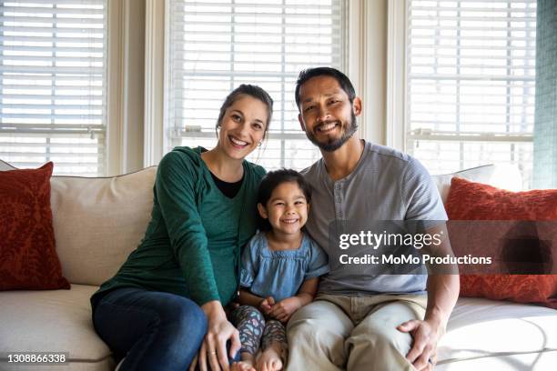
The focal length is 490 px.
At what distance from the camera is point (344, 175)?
174 cm

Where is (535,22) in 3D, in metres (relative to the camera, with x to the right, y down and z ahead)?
(1.48, -0.94, 2.84)

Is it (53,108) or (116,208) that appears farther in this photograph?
(53,108)

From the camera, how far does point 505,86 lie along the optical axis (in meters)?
2.83

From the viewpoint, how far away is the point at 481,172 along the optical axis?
2.18 m

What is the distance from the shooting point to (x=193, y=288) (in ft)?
4.65

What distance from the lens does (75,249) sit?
2053mm

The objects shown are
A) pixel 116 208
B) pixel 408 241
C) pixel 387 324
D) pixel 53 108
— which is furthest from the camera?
pixel 53 108

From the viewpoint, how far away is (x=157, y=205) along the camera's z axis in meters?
1.67

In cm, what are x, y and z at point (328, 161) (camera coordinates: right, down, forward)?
(18, -9, 177)

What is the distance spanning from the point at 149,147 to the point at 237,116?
47.8 inches

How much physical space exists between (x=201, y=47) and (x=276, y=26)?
1.43ft

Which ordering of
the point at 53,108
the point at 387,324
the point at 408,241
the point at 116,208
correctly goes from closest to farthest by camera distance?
the point at 387,324 → the point at 408,241 → the point at 116,208 → the point at 53,108

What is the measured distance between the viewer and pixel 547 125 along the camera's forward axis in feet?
9.00

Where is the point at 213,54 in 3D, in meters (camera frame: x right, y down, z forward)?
(-0.37, -0.74, 2.77)

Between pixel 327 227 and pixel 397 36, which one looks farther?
pixel 397 36

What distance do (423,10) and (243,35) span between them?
1.04m

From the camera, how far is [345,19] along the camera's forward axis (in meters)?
2.79

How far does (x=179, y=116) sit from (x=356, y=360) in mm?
1853

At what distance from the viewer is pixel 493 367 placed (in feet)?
4.83

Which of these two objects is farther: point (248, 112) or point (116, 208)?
point (116, 208)

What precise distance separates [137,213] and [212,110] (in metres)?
0.91

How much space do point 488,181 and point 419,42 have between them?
106 cm
